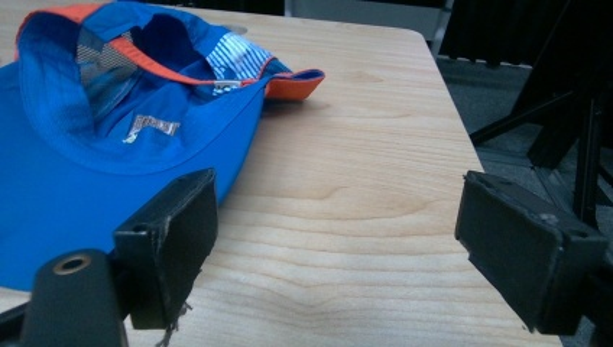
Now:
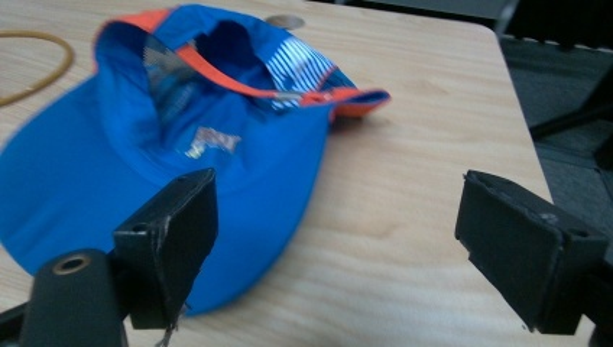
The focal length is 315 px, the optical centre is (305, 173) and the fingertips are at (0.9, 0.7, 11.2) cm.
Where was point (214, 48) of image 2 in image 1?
[152, 43]
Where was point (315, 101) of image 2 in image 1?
[253, 83]
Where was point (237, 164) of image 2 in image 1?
[176, 144]
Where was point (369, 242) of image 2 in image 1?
[312, 203]
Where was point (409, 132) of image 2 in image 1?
[347, 112]
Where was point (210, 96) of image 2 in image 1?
[149, 90]
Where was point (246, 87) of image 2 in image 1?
[186, 78]
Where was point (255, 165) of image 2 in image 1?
[192, 144]
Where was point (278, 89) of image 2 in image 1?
[218, 79]
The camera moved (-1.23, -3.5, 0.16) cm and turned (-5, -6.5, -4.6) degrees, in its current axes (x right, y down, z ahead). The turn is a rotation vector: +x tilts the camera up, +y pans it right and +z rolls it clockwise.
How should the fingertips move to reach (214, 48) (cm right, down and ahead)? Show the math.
In image 1: (152, 43)
Lens distortion: small
Without the rotation = (152, 43) rotated by (5, 6.5, 4.6) degrees = (200, 6)
Disparity in y = 6 − 48 = -42 px
Pixels from centre = 6 − 173 = -167 px
Depth = (focal length × move down − pixels from centre × move ahead) ÷ disparity = (315 × (-3.5) − (-167) × 0.16) ÷ (-42) = (-1102.5 − (-26.72)) ÷ (-42) = -1075.78 ÷ (-42) = 25.6 cm
Right of the camera = (x − centre x) × depth ÷ focal length = (214 − 305) × 25.6 ÷ 315 = -7.4 cm
Down from the camera = (y − centre y) × depth ÷ focal length = (48 − 173) × 25.6 ÷ 315 = -10.2 cm
Offset = (right, down, depth) − fingertips = (-7.4, -10.2, 25.6) − (0.9, 0.7, 11.2) = (-8.3, -10.9, 14.4) cm
Between the fingers? no
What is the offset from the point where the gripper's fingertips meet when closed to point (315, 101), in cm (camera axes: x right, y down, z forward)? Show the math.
In image 1: (253, 83)
Lens distortion: small
Without the rotation = (253, 83) rotated by (5, 6.5, 4.6) degrees = (297, 51)
Disparity in y = 51 − 101 = -50 px
Pixels from centre = 51 − 173 = -122 px
Depth = (focal length × move down − pixels from centre × move ahead) ÷ disparity = (315 × (-3.5) − (-122) × 0.16) ÷ (-50) = (-1102.5 − (-19.52)) ÷ (-50) = -1082.98 ÷ (-50) = 21.7 cm
Right of the camera = (x − centre x) × depth ÷ focal length = (315 − 305) × 21.7 ÷ 315 = 0.7 cm
Down from the camera = (y − centre y) × depth ÷ focal length = (101 − 173) × 21.7 ÷ 315 = -5.0 cm
Offset = (right, down, depth) − fingertips = (0.7, -5.0, 21.7) − (0.9, 0.7, 11.2) = (-0.2, -5.7, 10.5) cm
Between the fingers? no
